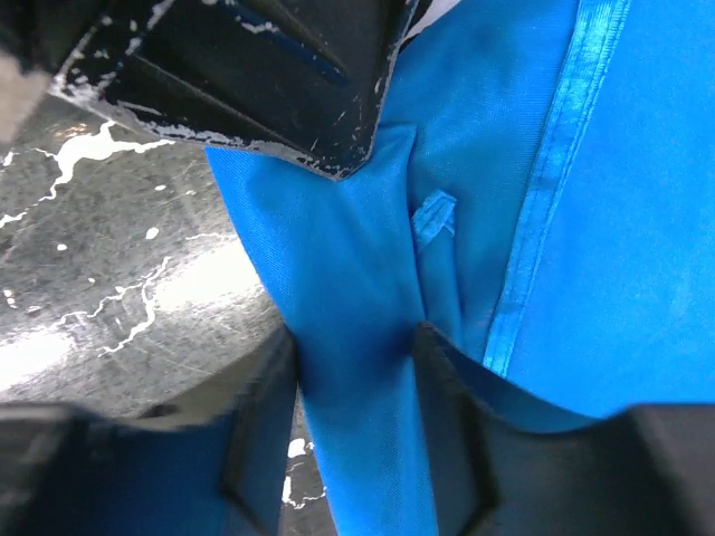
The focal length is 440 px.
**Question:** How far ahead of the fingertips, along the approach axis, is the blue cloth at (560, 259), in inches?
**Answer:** 0.6 in

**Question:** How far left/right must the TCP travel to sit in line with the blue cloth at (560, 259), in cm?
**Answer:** right by 6.7 cm

